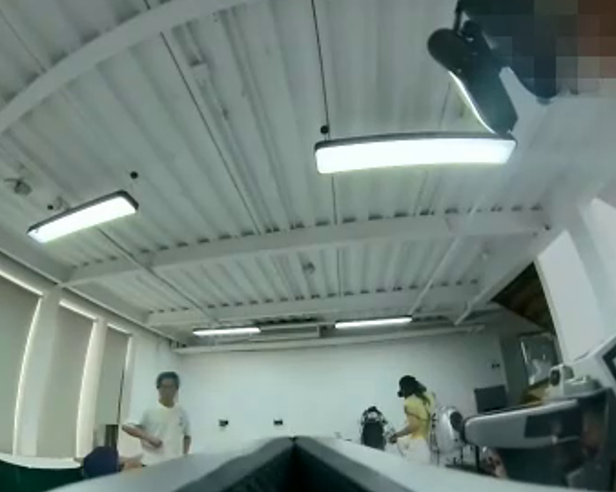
**Question:** Does the spot at x=285, y=421 lie farther from the camera than the spot at x=53, y=425?
**Answer:** Yes.

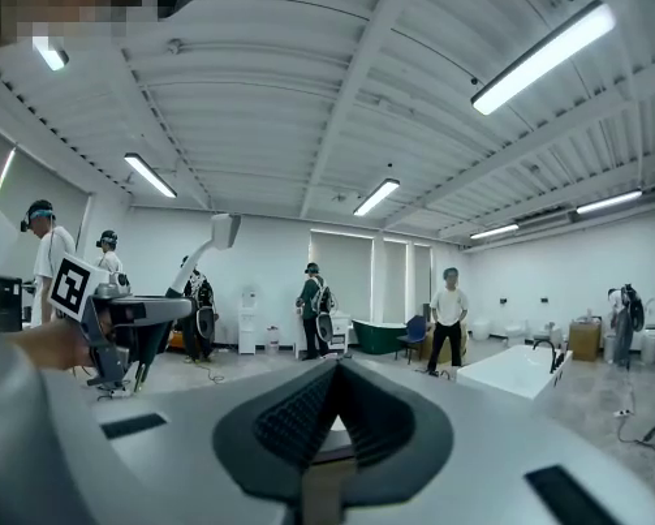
**Question:** Does the spot at x=374, y=172 lie farther from the camera than the spot at x=236, y=305?
**Answer:** No.

